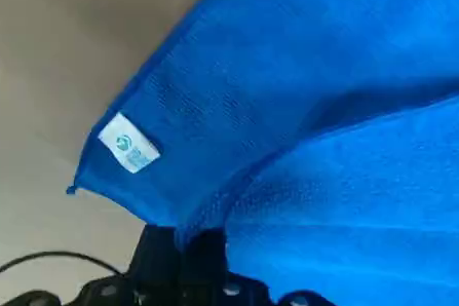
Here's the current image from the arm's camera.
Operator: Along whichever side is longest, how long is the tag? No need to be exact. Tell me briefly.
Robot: Somewhere around 0.03m.
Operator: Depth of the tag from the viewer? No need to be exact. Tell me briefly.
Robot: 0.23m or so.
